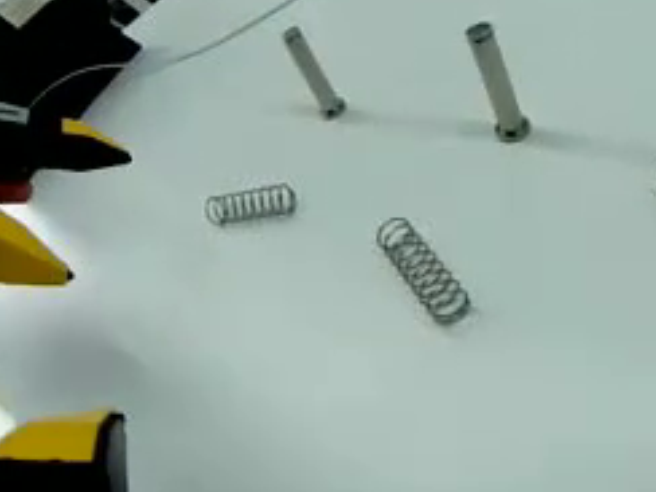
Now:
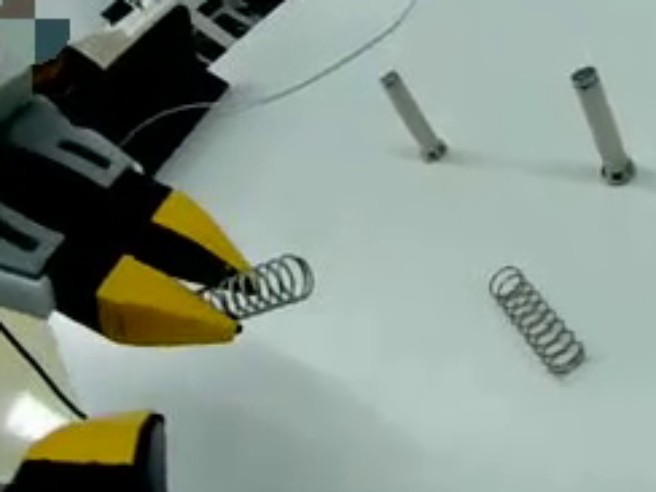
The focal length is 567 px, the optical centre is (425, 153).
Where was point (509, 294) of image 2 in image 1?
[397, 244]
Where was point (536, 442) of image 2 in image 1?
[421, 392]
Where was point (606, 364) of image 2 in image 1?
[493, 316]
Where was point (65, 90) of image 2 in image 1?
out of view
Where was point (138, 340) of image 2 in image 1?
[27, 278]
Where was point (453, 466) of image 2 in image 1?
[339, 416]
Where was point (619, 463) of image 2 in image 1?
[505, 414]
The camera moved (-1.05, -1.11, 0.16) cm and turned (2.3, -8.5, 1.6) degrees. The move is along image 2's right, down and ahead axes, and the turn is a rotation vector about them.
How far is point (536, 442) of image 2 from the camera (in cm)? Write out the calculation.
Same point in image 1: (421, 392)
Lens distortion: too large to triangulate
Depth by eye ≈ 17.6 cm
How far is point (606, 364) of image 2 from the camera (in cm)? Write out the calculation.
Same point in image 1: (493, 316)
Lens distortion: too large to triangulate
Depth by eye ≈ 18.7 cm
